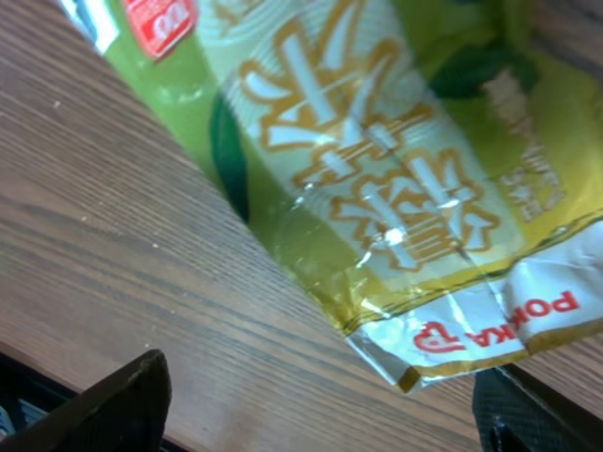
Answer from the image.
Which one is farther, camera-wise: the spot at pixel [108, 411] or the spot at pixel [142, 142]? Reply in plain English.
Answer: Ranking the spot at pixel [108, 411] and the spot at pixel [142, 142] by depth, the farther comes out as the spot at pixel [142, 142].
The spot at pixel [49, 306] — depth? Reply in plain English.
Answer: The photo places the spot at pixel [49, 306] at a depth of 0.229 metres.
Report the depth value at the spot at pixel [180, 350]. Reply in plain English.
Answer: The spot at pixel [180, 350] sits 0.209 metres from the camera.
